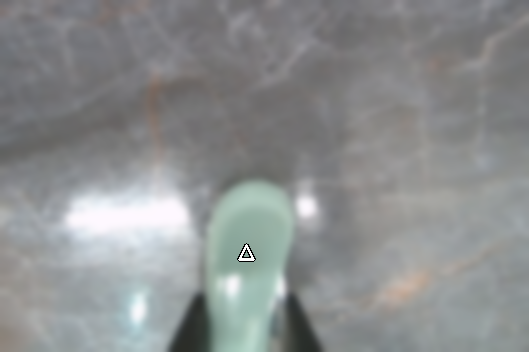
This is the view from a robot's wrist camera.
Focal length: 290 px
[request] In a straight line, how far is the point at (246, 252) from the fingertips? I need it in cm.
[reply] About 2.6 centimeters.
